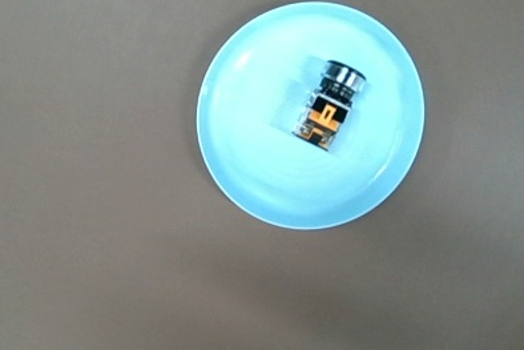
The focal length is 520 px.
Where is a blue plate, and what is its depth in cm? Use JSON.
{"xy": [293, 184], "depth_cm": 45.0}
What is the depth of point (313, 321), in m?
0.478
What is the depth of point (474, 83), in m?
0.425
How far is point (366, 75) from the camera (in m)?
0.424
